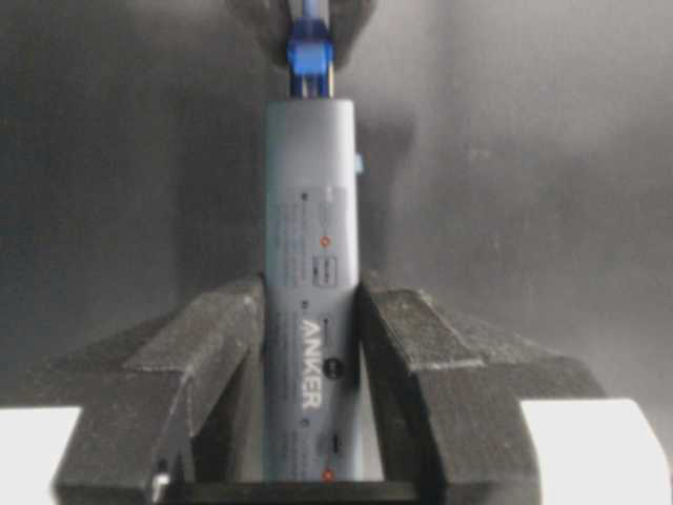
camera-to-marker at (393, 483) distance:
can't see any marker
grey bar-shaped hub (x, y):
(312, 242)
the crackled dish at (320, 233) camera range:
can't see any crackled dish
the point at (635, 154) camera depth:
18 cm
